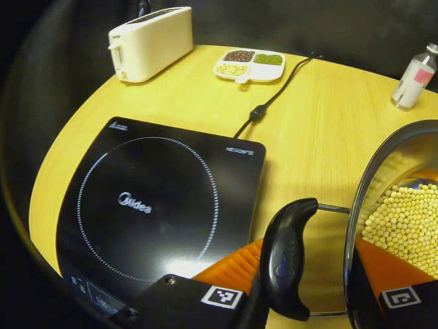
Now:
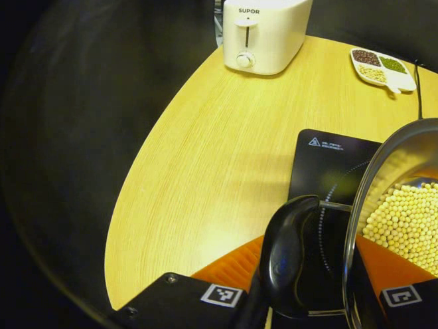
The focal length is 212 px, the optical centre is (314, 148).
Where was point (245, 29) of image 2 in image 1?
[117, 50]
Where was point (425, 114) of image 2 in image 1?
[278, 103]
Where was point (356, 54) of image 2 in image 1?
[229, 55]
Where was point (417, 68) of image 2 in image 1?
[309, 60]
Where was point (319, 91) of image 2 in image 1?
[168, 92]
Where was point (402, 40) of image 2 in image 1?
[292, 33]
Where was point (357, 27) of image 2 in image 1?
[246, 29]
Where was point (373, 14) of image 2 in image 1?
[258, 12]
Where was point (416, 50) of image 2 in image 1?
[310, 41]
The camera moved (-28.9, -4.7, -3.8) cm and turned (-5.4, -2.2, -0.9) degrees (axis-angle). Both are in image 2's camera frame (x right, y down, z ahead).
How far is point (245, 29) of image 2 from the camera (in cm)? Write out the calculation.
Same point in image 1: (117, 50)
Lens distortion: too large to triangulate
Estimated depth ≈ 28.0 cm
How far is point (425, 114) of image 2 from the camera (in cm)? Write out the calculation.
Same point in image 1: (278, 103)
Lens distortion: too large to triangulate
Estimated depth ≈ 40.9 cm
